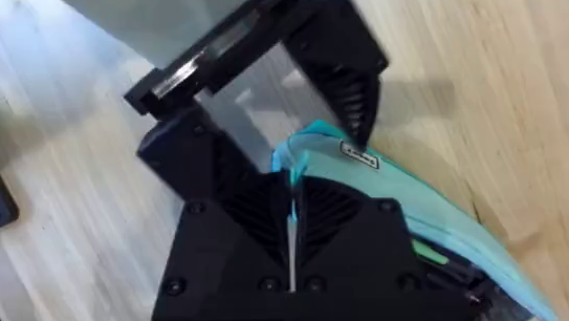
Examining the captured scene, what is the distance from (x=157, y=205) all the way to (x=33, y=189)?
0.382 ft

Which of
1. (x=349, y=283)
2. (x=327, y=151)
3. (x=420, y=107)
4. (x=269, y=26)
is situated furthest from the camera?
(x=420, y=107)

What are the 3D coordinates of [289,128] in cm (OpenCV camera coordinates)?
(0.5, -2.8, 33.0)

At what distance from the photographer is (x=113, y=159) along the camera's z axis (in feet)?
1.13

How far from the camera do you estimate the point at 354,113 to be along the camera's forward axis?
230mm

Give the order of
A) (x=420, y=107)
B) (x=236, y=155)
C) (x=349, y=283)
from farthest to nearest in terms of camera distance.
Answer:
(x=420, y=107) → (x=236, y=155) → (x=349, y=283)

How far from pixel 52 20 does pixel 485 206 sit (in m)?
0.40

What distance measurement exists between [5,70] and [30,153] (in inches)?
2.93

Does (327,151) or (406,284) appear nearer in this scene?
(406,284)

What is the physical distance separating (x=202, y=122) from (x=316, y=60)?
65mm

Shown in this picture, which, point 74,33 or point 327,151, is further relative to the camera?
point 74,33

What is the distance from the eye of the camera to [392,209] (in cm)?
14.5

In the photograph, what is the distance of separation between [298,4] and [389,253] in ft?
0.38

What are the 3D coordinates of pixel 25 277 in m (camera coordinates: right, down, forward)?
(-0.247, 0.112, 0.370)

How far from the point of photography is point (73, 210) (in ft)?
1.17

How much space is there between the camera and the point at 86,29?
324mm

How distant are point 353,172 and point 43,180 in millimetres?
282

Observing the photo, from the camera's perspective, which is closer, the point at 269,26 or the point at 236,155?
the point at 269,26

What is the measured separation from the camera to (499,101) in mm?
316

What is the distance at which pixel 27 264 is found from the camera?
36.8 centimetres

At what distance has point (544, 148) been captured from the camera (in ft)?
1.06

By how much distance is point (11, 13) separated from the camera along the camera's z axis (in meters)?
0.33

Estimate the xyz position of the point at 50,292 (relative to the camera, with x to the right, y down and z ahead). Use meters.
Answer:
(-0.224, 0.126, 0.372)
